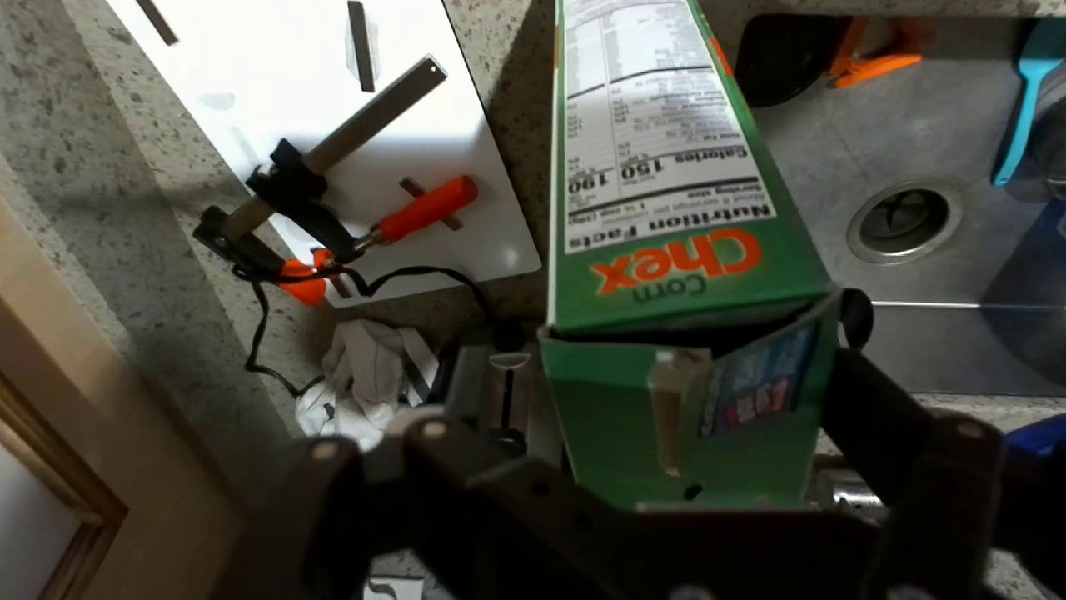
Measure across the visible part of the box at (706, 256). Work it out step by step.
Physical size: about 6.2 cm
Opposite edges: (550, 249), (821, 262)
Apparent size = sqrt((821 - 550)^2 + (262 - 249)^2) = 271 px
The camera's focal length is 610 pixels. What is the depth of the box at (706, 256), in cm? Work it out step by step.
Distance from the camera = focal length * physical size / apparent size = 610 * 6.2 / 271 = 14.0 cm
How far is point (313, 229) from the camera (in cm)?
46.2
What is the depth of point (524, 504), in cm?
8.8
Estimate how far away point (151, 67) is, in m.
0.402
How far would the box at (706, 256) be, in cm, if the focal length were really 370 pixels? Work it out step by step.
Distance from the camera = focal length * physical size / apparent size = 370 * 6.2 / 271 = 8.5 cm
